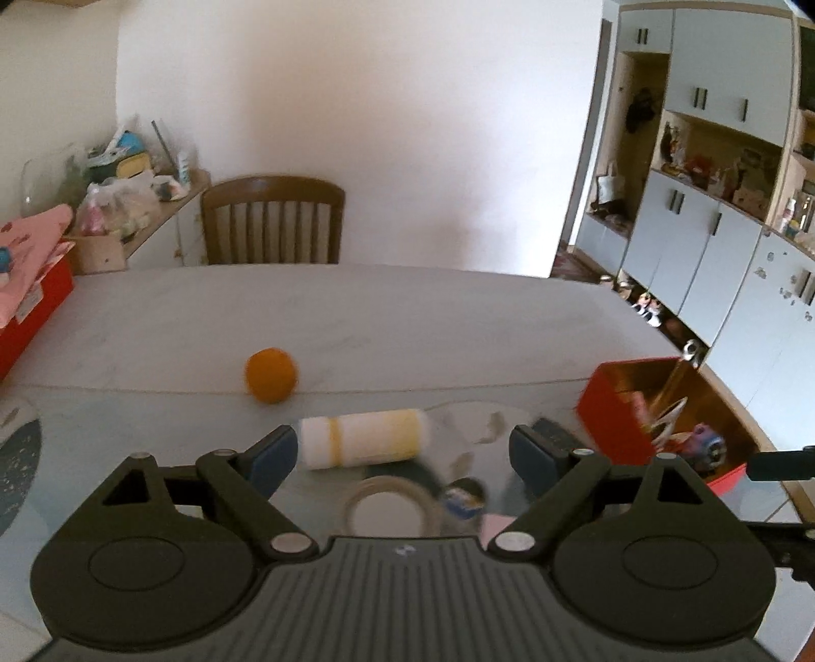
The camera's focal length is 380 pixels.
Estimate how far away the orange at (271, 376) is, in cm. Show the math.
Actual size: about 5.4 cm
Edges: (271, 348), (271, 403)
Size in the image = 403 - 348 = 55 px
Distance from the camera = focal length * actual size / size in the image = 380 * 5.4 / 55 = 37.3 cm
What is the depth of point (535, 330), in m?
0.534
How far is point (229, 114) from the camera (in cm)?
92.6
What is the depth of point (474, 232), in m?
1.315
